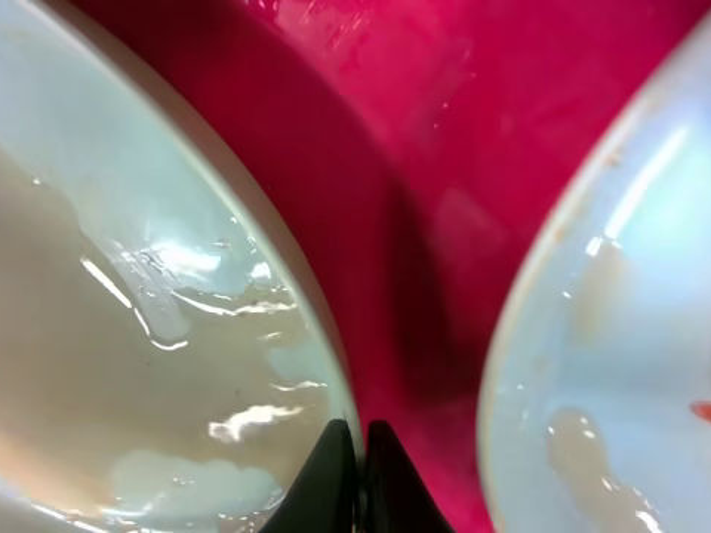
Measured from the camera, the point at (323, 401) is 96 mm away.
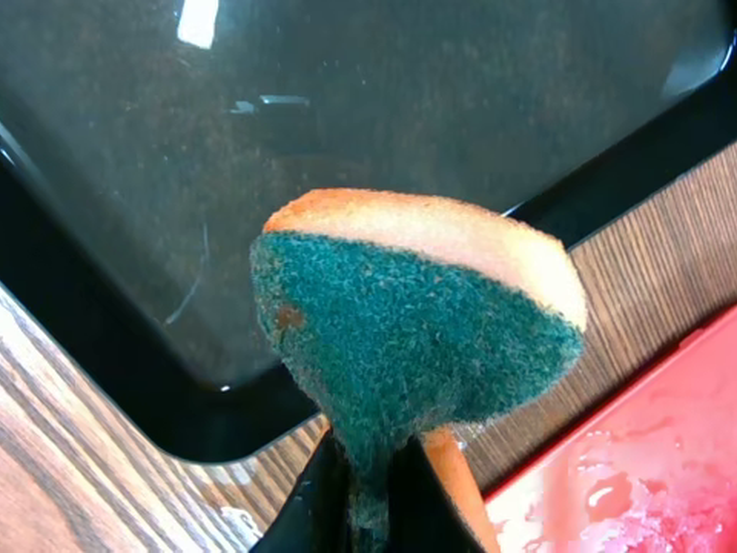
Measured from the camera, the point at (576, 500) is 249 mm away.
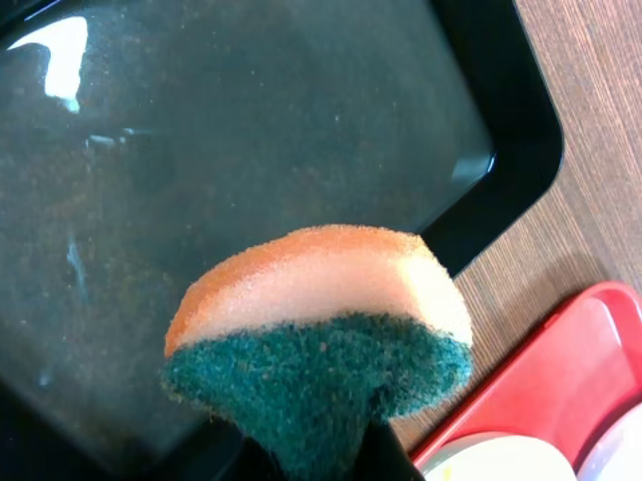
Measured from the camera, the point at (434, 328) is 66 mm away.
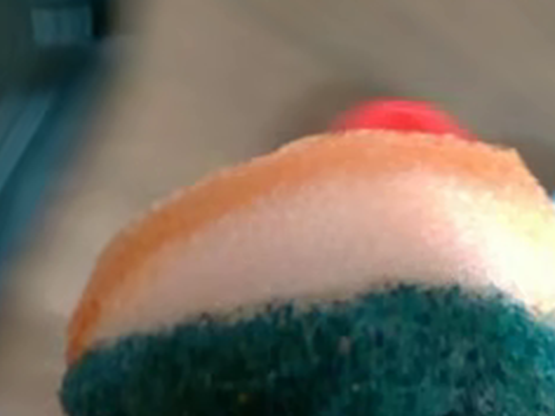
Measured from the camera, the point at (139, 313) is 69 mm away.
